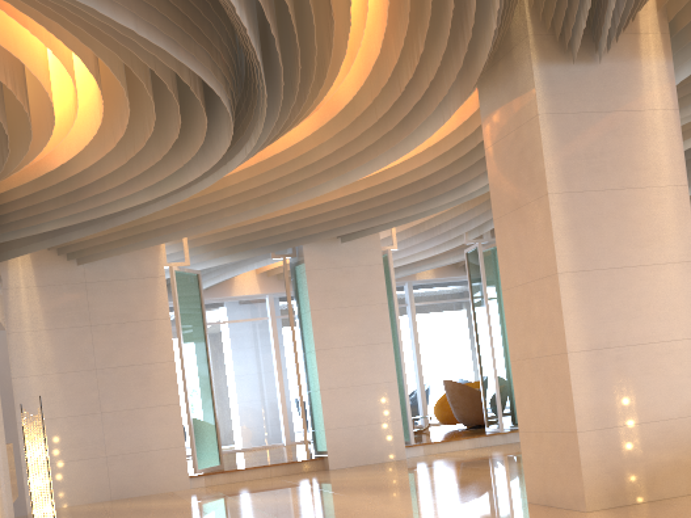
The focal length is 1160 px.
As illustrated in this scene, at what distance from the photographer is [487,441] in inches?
745

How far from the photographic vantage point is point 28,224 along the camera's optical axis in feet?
47.9

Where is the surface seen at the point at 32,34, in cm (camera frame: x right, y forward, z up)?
(-244, 981, 175)

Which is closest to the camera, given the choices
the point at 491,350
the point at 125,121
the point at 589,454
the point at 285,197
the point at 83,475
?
the point at 589,454

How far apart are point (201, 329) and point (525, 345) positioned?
9.95 metres

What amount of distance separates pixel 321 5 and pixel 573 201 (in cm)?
268

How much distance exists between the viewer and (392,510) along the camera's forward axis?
1078 cm

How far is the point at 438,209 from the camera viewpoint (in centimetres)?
1629

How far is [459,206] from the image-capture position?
1846 centimetres

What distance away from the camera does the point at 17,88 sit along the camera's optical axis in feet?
33.0

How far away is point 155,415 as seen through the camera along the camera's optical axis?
58.5 ft

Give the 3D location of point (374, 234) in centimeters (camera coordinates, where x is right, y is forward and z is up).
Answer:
(47, 1868, 39)

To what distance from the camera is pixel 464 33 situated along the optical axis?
29.0 ft

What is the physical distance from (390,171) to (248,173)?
1995mm

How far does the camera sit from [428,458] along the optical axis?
17.9 meters

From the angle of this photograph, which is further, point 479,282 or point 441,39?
point 479,282

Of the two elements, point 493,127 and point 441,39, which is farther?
point 493,127

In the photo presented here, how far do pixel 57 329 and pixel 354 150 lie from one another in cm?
701

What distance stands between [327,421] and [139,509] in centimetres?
390

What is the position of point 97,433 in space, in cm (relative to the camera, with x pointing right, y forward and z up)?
(-363, 1762, -259)

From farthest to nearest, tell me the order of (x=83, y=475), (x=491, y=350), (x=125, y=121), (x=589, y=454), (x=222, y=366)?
(x=222, y=366) > (x=491, y=350) > (x=83, y=475) > (x=125, y=121) > (x=589, y=454)

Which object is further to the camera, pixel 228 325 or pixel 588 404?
pixel 228 325

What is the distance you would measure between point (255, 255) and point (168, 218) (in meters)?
3.11
